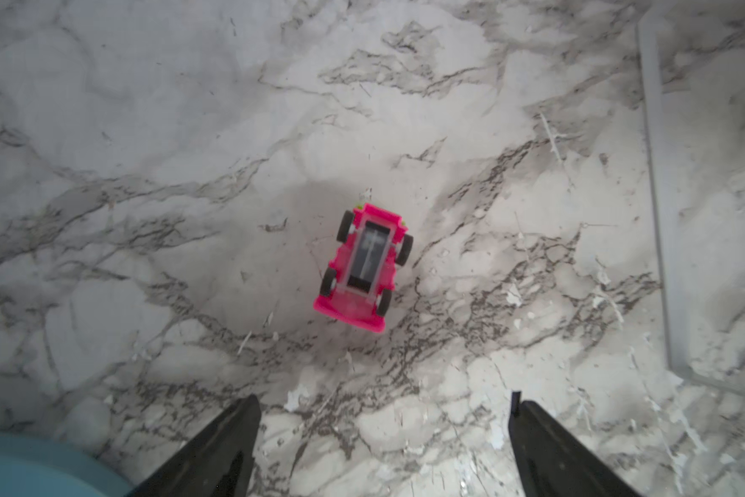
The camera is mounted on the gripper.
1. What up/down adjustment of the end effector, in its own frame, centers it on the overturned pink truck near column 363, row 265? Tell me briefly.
It's 3.0 centimetres up.
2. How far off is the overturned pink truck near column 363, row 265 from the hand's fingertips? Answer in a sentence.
The gap from the gripper tips to the overturned pink truck near column 363, row 265 is around 4.9 centimetres.
